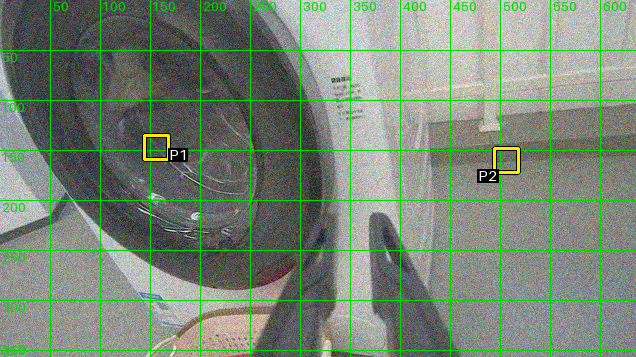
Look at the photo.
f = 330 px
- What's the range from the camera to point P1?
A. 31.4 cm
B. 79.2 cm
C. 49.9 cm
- C. 49.9 cm
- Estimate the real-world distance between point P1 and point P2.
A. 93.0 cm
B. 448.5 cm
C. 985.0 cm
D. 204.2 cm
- A. 93.0 cm
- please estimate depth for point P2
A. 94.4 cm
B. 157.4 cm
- A. 94.4 cm
